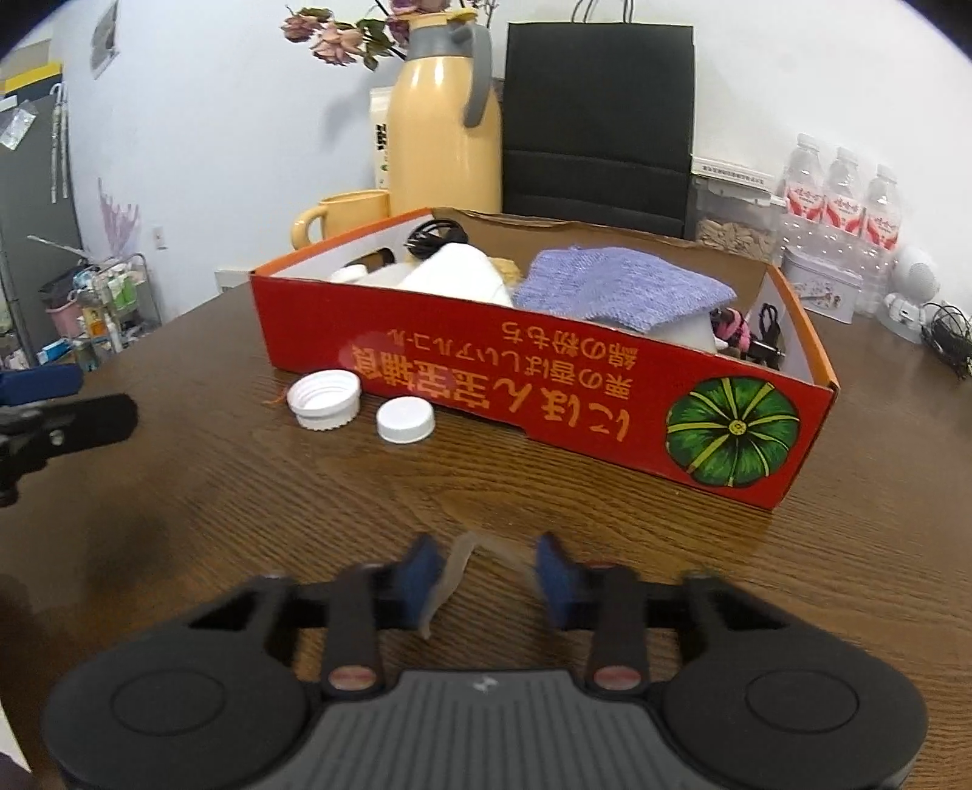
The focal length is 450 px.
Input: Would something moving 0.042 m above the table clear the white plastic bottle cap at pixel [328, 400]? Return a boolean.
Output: True
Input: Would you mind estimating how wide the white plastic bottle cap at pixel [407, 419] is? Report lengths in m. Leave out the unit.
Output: 0.029
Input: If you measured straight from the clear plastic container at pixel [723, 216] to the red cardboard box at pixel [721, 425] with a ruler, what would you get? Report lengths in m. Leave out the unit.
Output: 0.412
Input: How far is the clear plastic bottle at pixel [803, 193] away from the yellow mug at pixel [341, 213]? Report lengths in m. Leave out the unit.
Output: 0.596
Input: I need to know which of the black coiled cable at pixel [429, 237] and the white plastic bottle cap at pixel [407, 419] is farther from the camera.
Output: black coiled cable
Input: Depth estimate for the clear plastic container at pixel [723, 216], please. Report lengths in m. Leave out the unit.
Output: 0.435
